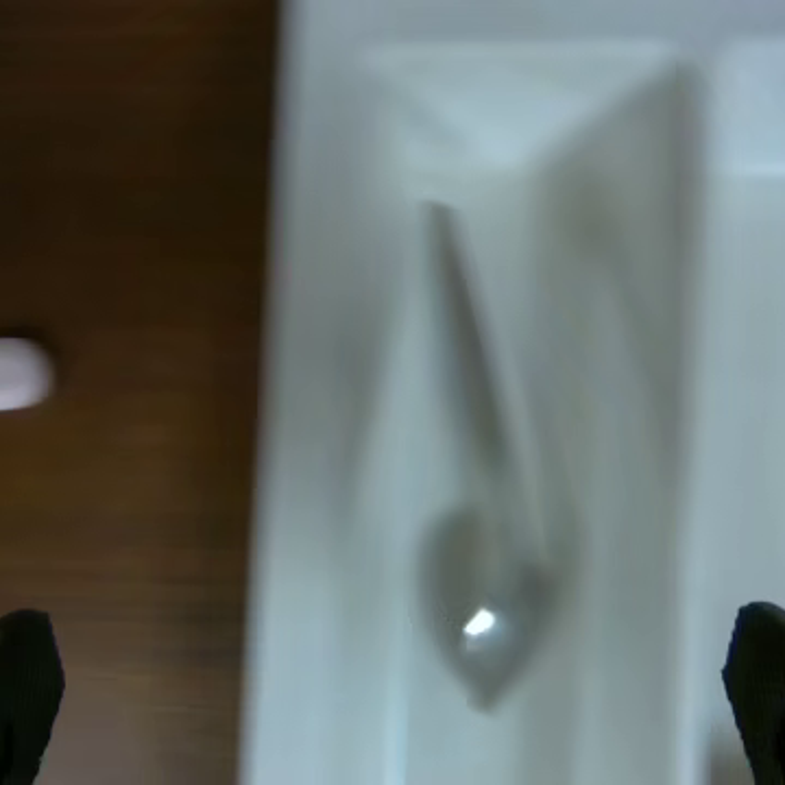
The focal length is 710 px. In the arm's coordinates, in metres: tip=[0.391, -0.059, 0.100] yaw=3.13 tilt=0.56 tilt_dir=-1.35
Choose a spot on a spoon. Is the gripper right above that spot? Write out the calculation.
Spoon: pixel (487, 578)
Going straight down, the gripper lands at: (449, 545)
Error right in the picture ≈ 0.010 m
Error up in the picture ≈ -0.009 m
Picture right, in the arm's axes = (cos(yaw), sin(yaw)) = (cos(3.13), sin(3.13)) = (-1.000, 0.012)
Picture up, in the arm's axes = (-sin(yaw), cos(yaw)) = (-0.012, -1.000)
Move = error right × picture right + error up × picture up = 0.010 × (-1.000, 0.012) + (-0.009) × (-0.012, -1.000) = (-0.010, 0.009) m
Target = tip + move = (0.391, -0.059) + (-0.010, 0.009) = (0.381, -0.050) m
Length of the move = √((-0.010)² + 0.009²) = 0.013 m
Lined up (within 0.02 m)? 0.013 < 0.02, so yes
